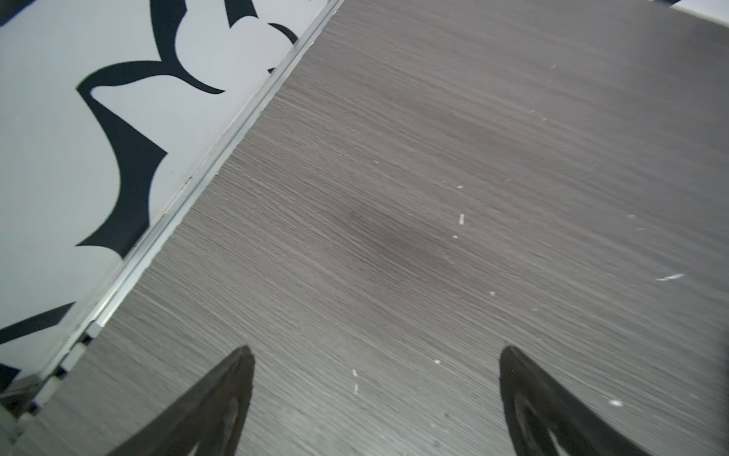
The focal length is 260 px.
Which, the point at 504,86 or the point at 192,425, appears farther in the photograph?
the point at 504,86

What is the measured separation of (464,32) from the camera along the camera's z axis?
1.067 feet

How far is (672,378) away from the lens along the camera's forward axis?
0.205m

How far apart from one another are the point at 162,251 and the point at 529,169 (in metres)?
0.375

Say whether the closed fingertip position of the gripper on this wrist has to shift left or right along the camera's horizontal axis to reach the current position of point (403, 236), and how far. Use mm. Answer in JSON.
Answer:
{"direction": "right", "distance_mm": 29}

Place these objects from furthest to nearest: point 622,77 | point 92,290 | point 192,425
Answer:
point 622,77, point 92,290, point 192,425

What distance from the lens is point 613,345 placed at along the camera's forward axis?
21.3cm

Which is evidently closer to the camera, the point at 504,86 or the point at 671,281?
the point at 671,281

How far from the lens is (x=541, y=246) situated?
23.9cm

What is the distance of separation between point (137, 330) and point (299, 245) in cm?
15.7

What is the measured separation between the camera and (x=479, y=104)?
11.42 inches

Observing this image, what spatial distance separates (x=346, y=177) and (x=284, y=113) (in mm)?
107

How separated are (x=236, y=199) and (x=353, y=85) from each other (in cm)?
18.0

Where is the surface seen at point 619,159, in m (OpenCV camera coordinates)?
(0.255, -0.056, 0.264)

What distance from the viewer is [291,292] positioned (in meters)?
0.233

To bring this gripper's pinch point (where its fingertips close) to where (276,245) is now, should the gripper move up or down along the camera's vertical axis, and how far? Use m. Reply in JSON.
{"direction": "up", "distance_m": 0.026}

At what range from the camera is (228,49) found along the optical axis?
0.993 ft

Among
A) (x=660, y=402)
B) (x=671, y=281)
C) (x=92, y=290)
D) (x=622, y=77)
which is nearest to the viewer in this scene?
(x=660, y=402)

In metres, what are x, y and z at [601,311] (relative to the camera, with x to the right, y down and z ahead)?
(0.197, 0.076, 0.221)

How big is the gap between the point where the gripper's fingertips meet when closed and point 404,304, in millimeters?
138

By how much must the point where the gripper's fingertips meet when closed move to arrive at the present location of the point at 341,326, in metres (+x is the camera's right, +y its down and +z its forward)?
(-0.028, 0.038, 0.129)

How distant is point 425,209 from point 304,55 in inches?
9.41

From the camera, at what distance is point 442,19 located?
33.3cm

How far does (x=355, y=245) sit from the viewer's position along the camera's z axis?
0.245m

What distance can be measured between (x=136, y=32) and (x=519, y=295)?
0.400m

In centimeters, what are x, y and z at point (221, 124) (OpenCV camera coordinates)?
(-20.0, -11.4, 33.3)

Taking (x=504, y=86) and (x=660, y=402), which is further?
(x=504, y=86)
